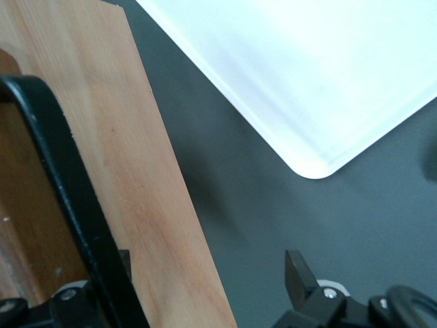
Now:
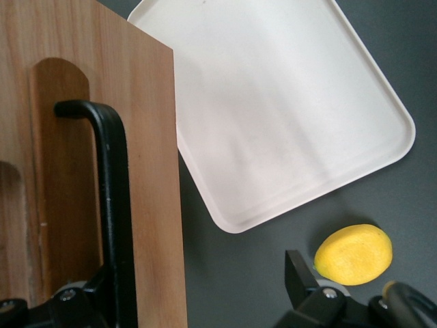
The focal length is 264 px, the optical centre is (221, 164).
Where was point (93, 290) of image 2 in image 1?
on the gripper
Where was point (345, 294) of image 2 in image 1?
on the gripper
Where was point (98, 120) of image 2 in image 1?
moved
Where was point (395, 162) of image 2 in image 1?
out of view
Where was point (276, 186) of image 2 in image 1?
[363, 108]
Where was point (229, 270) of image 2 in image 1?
[323, 221]
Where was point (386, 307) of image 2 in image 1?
on the gripper
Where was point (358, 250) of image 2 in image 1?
out of view
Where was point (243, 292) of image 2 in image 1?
[346, 241]
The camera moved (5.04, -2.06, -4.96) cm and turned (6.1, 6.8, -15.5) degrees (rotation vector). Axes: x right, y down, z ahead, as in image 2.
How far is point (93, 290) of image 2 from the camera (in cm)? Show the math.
Match in image 1: it moves with the camera, so can't triangulate
Depth ≈ 10.5 cm
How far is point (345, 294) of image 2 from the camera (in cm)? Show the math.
Match in image 1: it moves with the camera, so can't triangulate
Depth ≈ 9.6 cm
